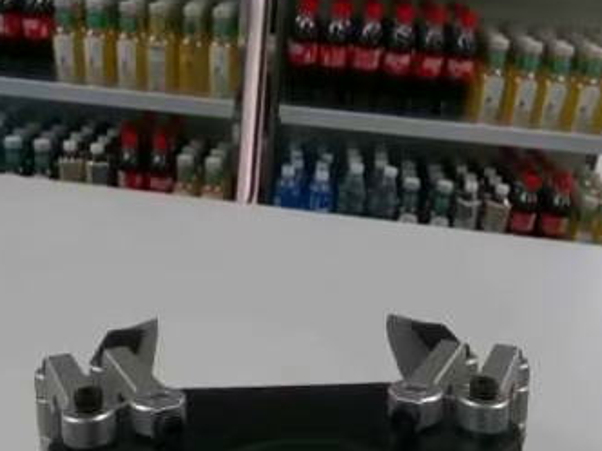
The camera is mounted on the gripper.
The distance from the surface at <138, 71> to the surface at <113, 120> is 30.5 centimeters.
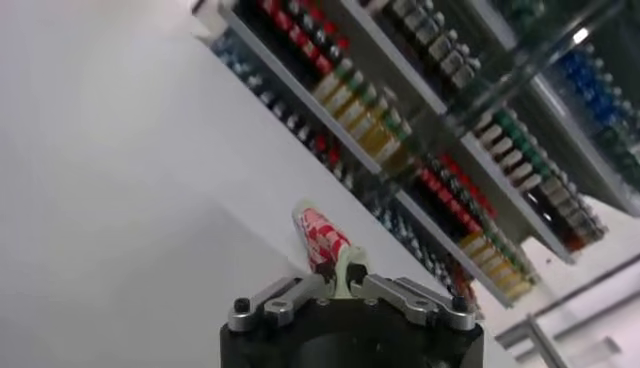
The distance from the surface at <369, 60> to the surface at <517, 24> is 61.6 centimeters.
